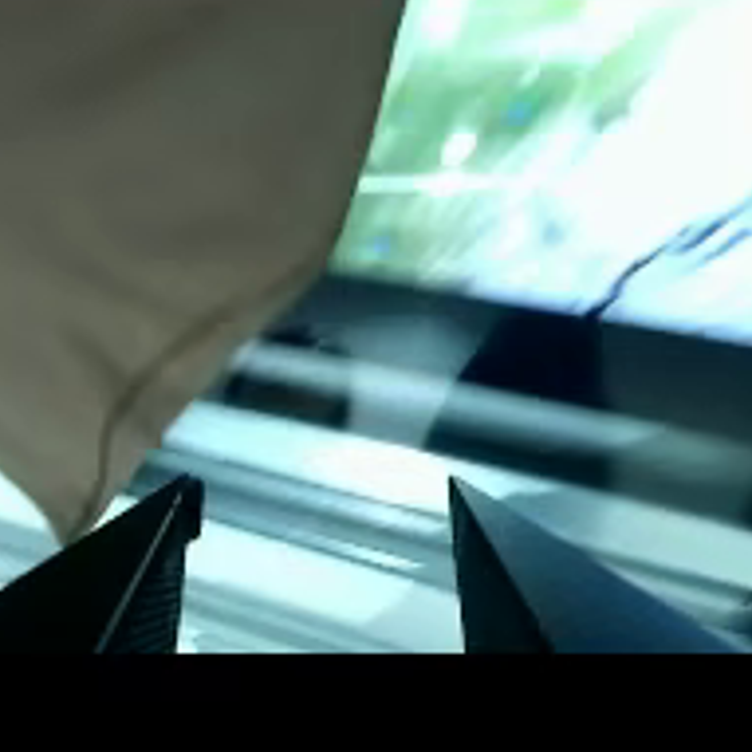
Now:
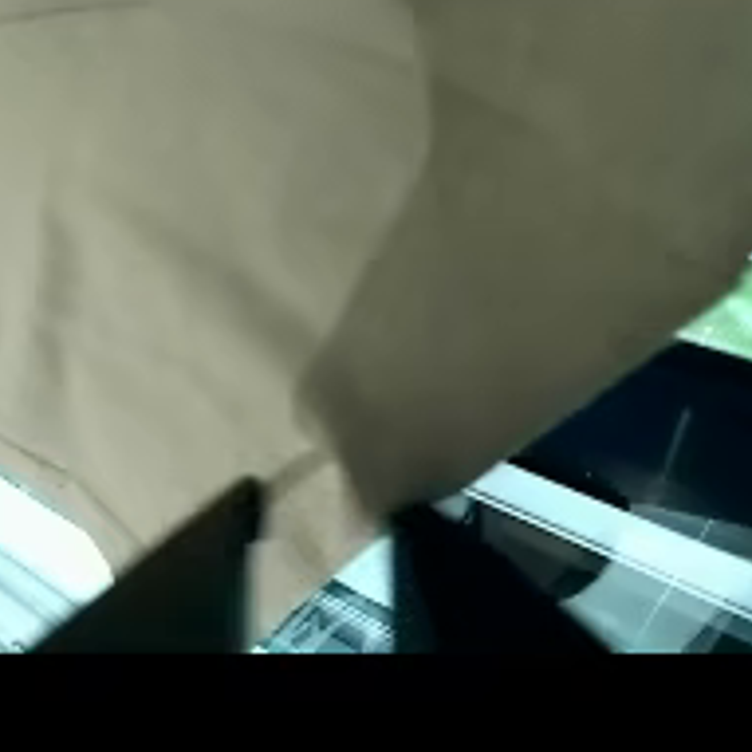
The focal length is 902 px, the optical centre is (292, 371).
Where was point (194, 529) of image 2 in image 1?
on the gripper
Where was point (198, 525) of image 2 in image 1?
on the gripper
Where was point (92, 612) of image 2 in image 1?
on the gripper
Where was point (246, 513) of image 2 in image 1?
on the gripper
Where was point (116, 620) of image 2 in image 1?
on the gripper
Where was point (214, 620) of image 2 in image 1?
on the gripper
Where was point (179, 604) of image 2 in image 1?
on the gripper
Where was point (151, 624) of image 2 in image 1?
on the gripper
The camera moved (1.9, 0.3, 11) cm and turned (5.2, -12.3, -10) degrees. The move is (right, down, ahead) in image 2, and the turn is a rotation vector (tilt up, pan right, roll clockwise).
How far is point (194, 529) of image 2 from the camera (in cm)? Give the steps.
Match in image 1: it moves with the camera, so can't triangulate
Estimated depth ≈ 13.9 cm
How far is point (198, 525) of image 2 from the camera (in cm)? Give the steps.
Match in image 1: it moves with the camera, so can't triangulate
Estimated depth ≈ 14.0 cm
